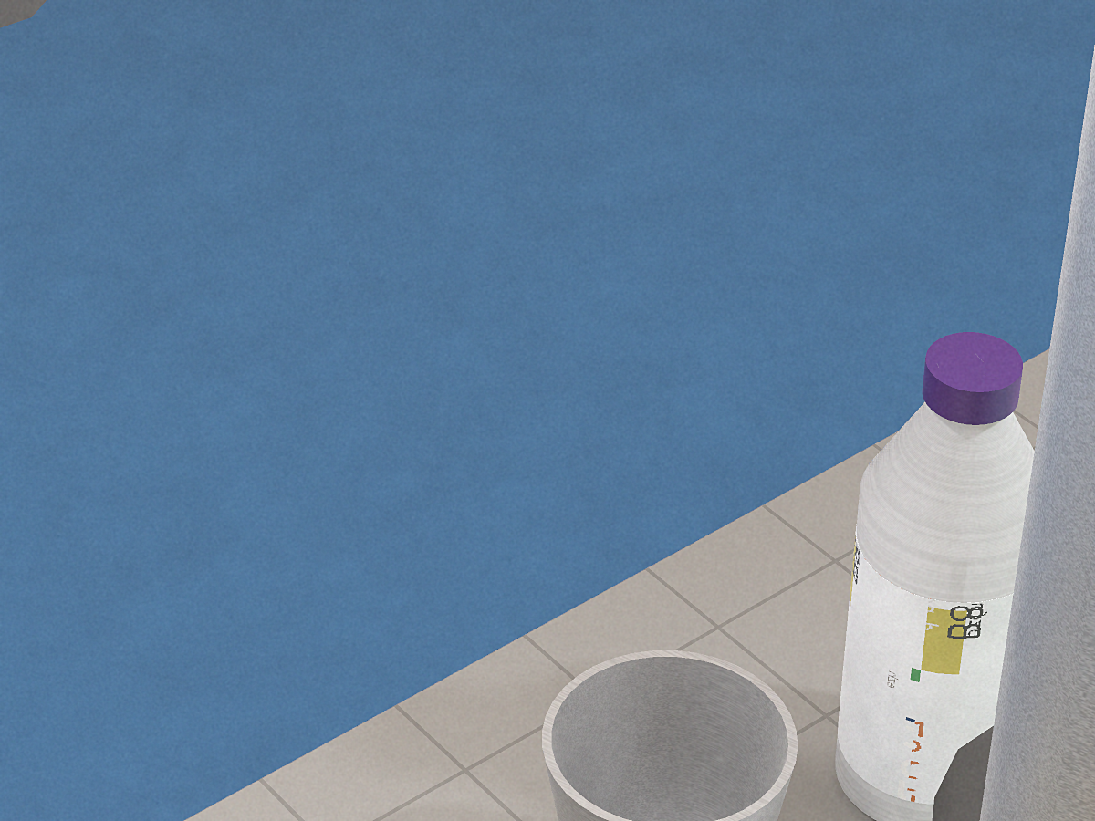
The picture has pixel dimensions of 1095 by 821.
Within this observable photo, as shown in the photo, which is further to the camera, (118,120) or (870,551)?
(118,120)

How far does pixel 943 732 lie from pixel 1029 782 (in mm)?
292

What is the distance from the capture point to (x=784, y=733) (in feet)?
3.187

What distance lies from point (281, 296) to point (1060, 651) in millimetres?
1650

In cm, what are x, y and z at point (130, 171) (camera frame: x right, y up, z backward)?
(-33.0, 19.0, -242.4)

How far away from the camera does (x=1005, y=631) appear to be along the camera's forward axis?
0.981 metres

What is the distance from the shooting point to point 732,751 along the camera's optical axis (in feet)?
3.291

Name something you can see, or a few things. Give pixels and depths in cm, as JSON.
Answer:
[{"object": "bottle", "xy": [933, 580], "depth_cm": 96.4}]

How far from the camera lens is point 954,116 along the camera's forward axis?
8.168ft

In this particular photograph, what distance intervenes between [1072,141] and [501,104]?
463 millimetres

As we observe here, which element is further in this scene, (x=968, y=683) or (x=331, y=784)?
(x=331, y=784)

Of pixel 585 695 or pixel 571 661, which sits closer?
pixel 585 695

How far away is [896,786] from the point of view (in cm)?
102.6

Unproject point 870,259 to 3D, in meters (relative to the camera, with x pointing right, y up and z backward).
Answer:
(0.247, 0.115, -2.338)

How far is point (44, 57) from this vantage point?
2.551 meters

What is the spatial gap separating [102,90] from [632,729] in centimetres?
159.9

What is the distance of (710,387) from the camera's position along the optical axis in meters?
2.216

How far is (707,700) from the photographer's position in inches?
39.37
